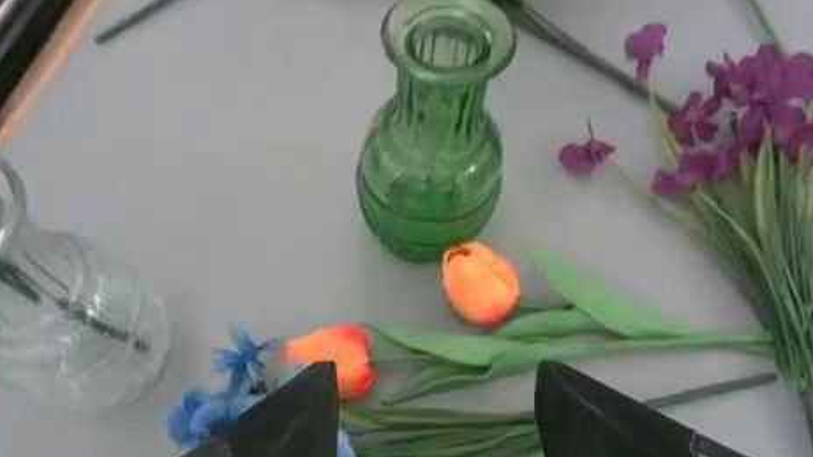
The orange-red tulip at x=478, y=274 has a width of 0.038 m.
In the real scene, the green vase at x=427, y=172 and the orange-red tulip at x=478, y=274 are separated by 0.061 m, point to point.
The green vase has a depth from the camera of 0.247 m.
